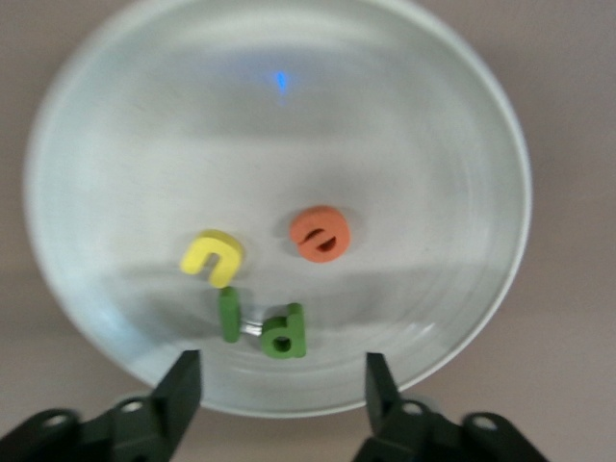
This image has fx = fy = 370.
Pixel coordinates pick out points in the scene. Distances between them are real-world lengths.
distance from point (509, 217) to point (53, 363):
10 in
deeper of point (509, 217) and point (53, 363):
point (53, 363)
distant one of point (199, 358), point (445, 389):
point (445, 389)
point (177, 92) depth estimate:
6 in
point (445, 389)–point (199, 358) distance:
6 in
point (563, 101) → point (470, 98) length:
2 in
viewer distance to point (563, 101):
6 in
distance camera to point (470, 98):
5 in
